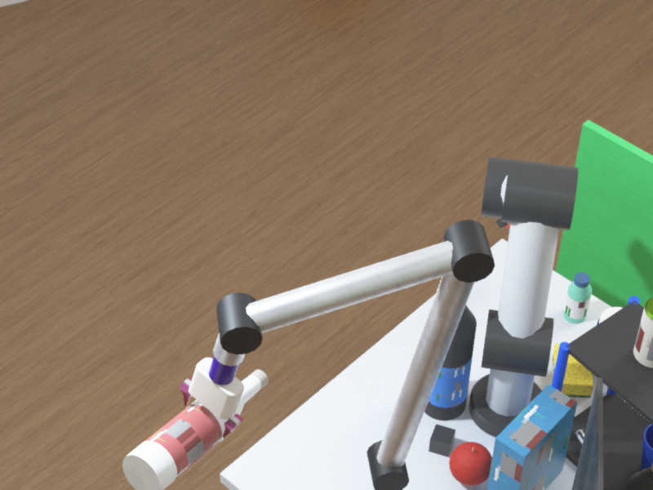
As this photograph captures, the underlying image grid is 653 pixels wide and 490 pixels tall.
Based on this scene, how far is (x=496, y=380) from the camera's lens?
2.705 meters

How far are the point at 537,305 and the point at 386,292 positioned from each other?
519 mm

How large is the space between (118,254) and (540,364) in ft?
5.311

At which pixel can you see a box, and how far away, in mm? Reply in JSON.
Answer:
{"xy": [534, 443], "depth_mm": 2503}

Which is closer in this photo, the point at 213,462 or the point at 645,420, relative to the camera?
the point at 645,420

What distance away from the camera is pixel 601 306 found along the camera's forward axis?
300.1 cm

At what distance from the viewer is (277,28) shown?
4627 millimetres

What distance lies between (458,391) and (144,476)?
718 millimetres

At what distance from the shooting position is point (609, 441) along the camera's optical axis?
9.023 feet

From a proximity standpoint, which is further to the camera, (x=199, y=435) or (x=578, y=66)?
(x=578, y=66)

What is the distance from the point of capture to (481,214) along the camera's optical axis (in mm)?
2673

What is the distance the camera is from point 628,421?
278.3cm

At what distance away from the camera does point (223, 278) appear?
152.56 inches

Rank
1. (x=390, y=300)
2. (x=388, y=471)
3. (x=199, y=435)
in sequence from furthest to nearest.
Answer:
(x=390, y=300) → (x=388, y=471) → (x=199, y=435)

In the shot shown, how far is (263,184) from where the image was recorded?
4.126m

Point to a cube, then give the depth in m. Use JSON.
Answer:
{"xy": [441, 440], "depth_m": 2.711}

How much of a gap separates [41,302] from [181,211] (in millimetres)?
480

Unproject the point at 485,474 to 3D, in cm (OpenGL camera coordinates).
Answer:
(28.5, -41.2, -264.8)

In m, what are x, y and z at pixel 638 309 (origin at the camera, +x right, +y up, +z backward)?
(0.558, -0.115, -2.634)
